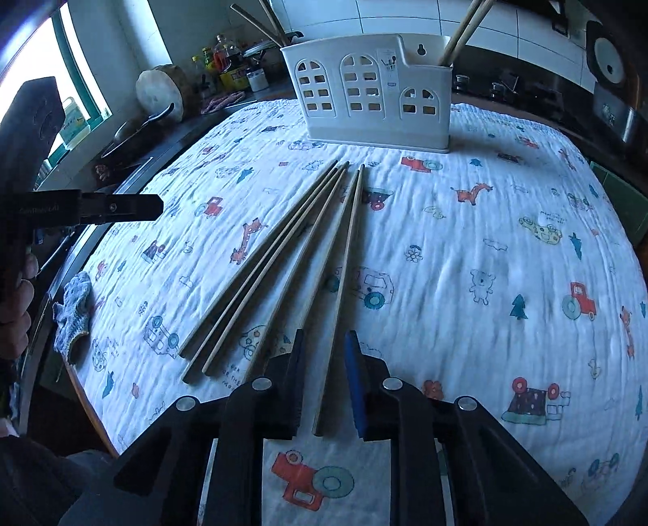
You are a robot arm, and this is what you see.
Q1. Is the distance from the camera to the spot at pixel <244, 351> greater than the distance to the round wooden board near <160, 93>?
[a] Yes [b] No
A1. [b]

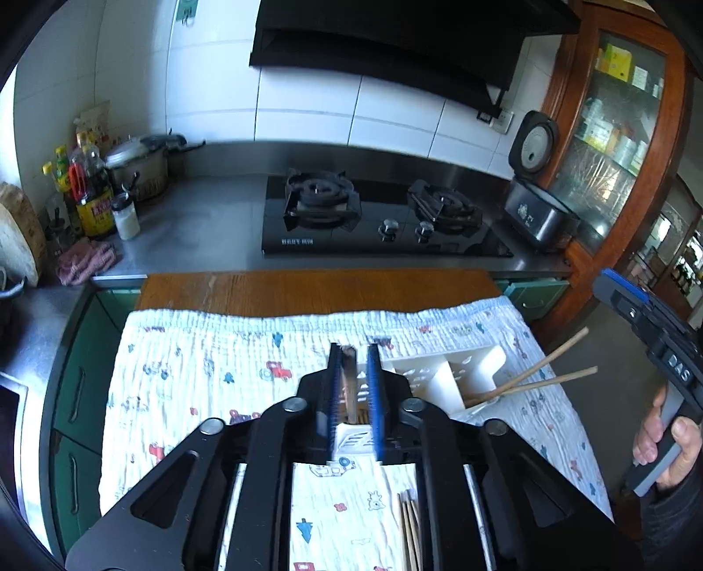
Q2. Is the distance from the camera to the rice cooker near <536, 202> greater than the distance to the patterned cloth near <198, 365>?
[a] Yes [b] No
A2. [a]

